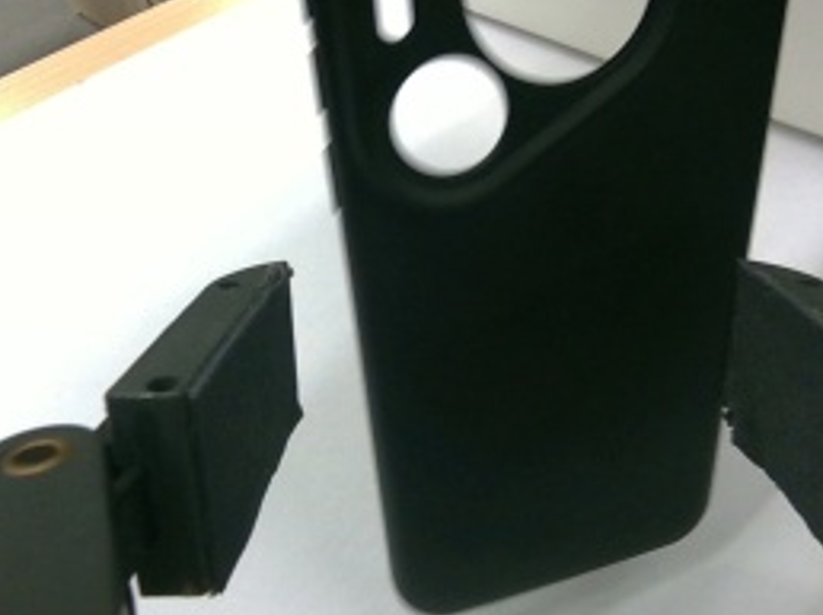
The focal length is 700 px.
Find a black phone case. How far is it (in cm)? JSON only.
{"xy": [543, 266], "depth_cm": 12.3}
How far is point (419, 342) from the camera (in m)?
0.12
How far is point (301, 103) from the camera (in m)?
0.35
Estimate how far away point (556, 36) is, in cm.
34.9
